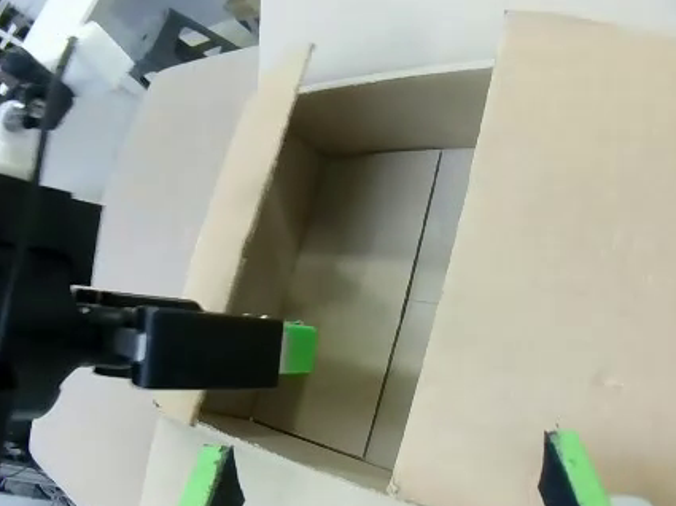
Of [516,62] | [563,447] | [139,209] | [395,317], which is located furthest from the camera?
[139,209]

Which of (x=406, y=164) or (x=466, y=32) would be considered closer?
(x=466, y=32)

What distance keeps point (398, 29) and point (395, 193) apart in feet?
0.456

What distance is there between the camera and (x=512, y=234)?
9.47 inches

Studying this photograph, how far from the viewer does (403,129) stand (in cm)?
43.8

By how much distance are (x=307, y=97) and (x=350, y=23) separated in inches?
2.59

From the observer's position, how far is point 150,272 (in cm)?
64.4

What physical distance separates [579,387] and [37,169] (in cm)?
21.8

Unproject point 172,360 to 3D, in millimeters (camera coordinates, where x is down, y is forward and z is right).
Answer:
(36, 191, -57)

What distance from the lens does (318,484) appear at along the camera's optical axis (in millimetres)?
296

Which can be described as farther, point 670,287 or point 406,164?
point 406,164

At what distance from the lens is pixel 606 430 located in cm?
20.3

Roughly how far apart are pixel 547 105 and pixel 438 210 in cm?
18.3

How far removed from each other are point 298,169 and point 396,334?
0.572 feet

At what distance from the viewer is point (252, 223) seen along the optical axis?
31.8cm

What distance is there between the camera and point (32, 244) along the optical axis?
0.184 metres

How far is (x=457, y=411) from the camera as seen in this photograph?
22.7cm

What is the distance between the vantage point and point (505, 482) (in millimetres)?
210

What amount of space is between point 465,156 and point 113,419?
1.536 feet

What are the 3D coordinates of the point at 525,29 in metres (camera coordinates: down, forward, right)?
(-0.115, 0.268, 0.094)

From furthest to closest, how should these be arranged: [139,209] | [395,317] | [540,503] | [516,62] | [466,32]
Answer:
1. [139,209]
2. [395,317]
3. [466,32]
4. [516,62]
5. [540,503]

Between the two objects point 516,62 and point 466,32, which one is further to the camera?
point 466,32

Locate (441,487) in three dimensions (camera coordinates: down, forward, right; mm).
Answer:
(95, 219, 42)
